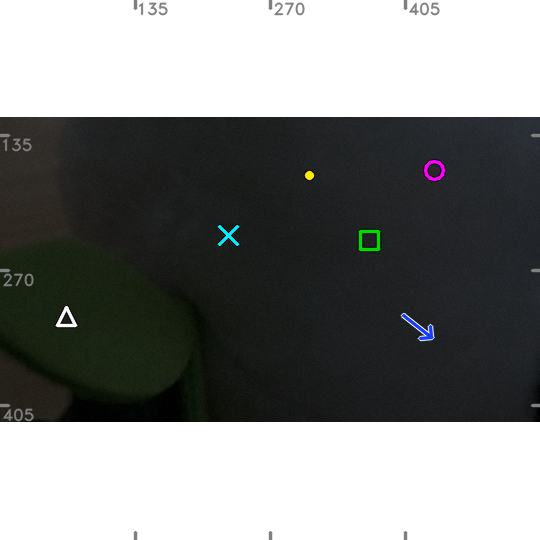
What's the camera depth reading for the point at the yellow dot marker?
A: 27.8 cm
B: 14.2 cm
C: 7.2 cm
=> C
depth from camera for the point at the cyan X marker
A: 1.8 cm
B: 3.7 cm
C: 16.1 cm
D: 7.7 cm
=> D
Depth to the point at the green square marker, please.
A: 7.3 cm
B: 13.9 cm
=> A
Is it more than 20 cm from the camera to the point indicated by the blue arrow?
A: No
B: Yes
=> A
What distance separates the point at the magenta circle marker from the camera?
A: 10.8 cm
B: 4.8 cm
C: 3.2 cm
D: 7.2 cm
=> D
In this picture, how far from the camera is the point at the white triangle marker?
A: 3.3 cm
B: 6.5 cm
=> B
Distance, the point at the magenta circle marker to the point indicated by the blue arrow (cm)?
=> 2.2 cm
